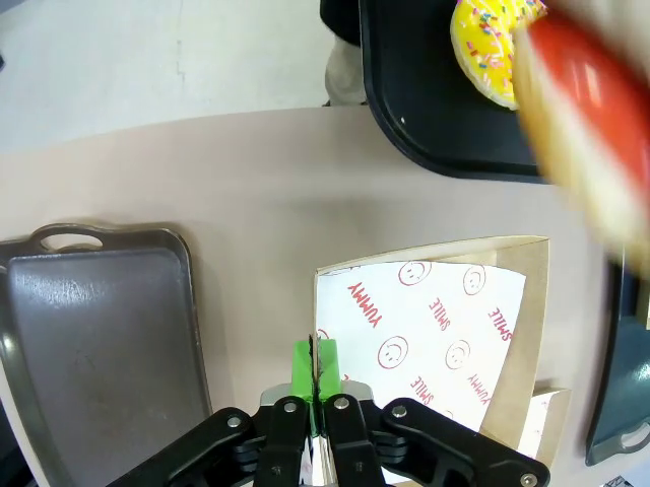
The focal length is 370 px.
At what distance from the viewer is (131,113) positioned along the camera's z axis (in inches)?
42.40

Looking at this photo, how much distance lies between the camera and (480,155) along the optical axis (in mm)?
337

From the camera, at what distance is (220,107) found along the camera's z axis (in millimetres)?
1084

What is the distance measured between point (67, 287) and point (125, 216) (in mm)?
109

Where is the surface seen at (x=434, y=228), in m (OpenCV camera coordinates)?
(0.107, -0.019, 0.348)

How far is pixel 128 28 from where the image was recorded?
1033 mm

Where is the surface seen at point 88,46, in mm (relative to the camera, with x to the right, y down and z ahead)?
(-879, -757, 1023)

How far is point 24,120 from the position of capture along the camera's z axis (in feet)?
3.415

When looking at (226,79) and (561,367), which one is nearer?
(561,367)

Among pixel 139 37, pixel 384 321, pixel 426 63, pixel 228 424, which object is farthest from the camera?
pixel 139 37

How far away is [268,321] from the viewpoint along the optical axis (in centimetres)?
34.8

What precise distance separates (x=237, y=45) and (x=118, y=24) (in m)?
0.496

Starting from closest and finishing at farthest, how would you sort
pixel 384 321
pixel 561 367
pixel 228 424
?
pixel 228 424 → pixel 384 321 → pixel 561 367

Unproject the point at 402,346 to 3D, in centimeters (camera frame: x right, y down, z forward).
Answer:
(3.6, 4.5, 16.1)

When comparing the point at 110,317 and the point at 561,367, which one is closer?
the point at 110,317

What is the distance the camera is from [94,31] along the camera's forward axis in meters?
1.017

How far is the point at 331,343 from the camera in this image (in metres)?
0.133

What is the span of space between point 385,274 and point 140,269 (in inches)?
10.84

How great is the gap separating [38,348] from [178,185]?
10.66 inches

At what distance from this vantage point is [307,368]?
123mm

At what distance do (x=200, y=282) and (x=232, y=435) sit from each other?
272 millimetres

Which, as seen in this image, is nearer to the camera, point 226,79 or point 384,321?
point 384,321

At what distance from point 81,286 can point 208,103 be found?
2.997 ft
